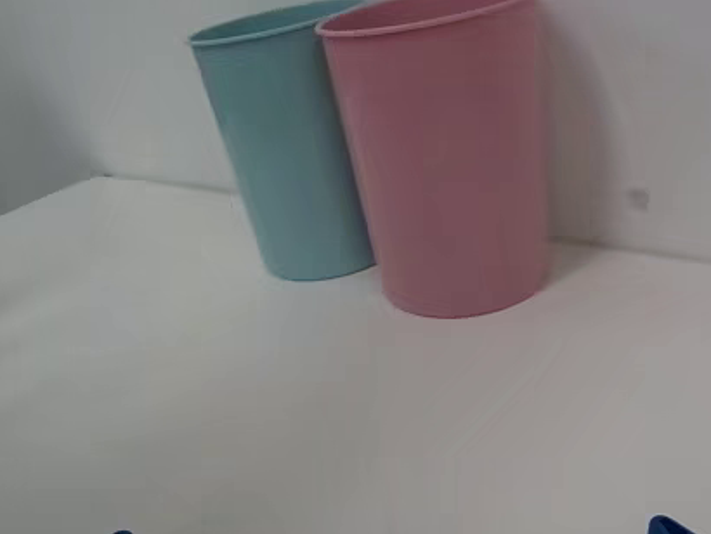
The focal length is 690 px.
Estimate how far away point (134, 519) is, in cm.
42.3
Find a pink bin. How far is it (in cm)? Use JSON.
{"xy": [444, 148], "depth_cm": 47.8}
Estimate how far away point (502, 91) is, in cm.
46.4
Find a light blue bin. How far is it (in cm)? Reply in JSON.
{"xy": [290, 141], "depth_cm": 57.5}
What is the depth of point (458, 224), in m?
0.51
